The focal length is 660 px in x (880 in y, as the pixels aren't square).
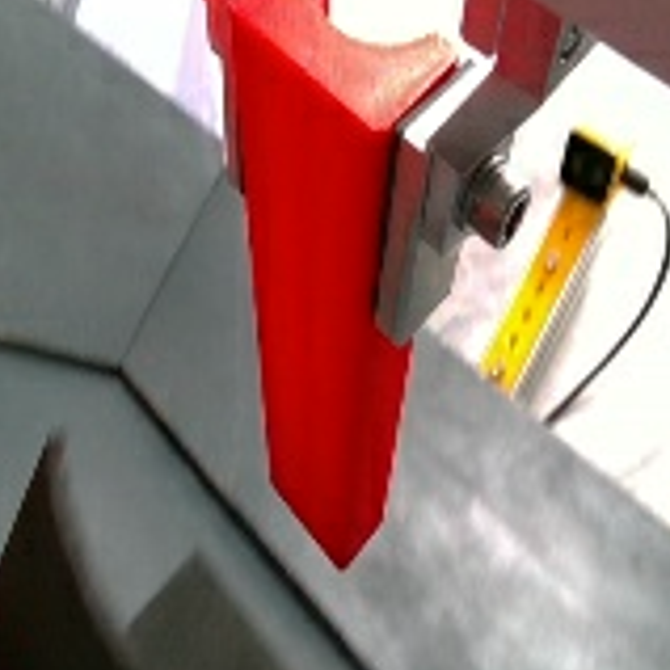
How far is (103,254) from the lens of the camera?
0.501m

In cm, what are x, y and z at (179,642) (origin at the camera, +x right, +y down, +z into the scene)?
(-6.6, 9.7, 27.1)

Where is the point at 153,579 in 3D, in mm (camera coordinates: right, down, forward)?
(-93, 94, 330)

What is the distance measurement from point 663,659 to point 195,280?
15.50 inches

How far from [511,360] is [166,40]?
1.804 feet

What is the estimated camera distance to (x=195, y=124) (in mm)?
630

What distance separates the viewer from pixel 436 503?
443 mm

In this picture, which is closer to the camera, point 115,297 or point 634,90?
point 115,297

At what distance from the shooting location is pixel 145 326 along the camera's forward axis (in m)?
0.527

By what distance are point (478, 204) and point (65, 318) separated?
413 millimetres

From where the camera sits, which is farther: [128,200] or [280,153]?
[128,200]

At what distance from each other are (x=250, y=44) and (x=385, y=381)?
6.7 centimetres

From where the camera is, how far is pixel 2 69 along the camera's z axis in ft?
1.449

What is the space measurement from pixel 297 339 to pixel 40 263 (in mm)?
347

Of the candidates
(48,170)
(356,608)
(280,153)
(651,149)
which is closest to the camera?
(280,153)

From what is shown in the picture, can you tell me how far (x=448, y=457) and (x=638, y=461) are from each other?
18.5 cm

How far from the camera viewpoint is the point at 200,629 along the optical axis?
0.898 ft

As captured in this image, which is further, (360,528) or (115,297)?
(115,297)

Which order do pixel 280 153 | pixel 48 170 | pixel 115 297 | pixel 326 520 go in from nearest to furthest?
pixel 280 153
pixel 326 520
pixel 48 170
pixel 115 297

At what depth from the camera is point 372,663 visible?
0.379 meters

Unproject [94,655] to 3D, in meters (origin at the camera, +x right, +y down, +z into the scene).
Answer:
(-0.068, 0.068, 0.181)

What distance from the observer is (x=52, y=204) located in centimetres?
46.4

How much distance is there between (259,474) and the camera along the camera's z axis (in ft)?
1.472
